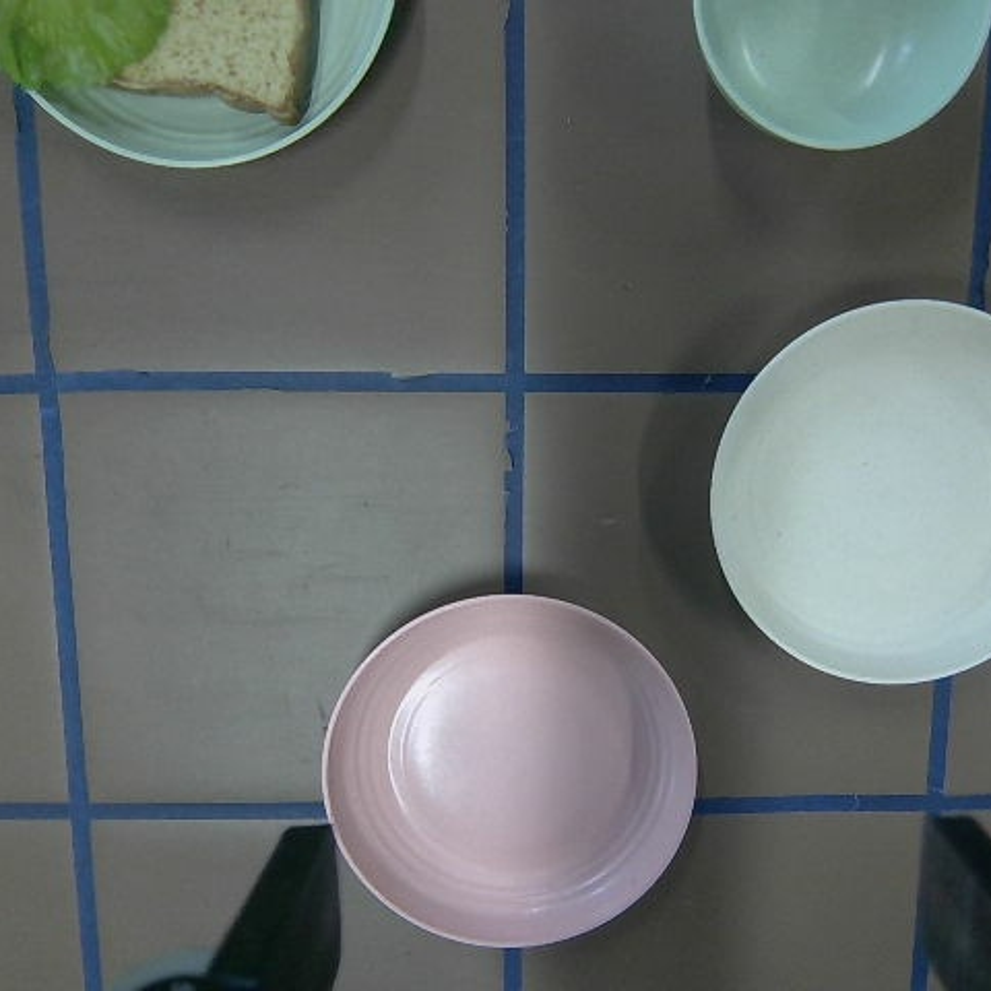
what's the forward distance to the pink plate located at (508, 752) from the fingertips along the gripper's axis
roughly 14.4 inches

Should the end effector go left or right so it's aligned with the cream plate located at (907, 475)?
right

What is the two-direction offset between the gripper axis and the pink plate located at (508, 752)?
1.5 inches to the left, then 5.0 inches down

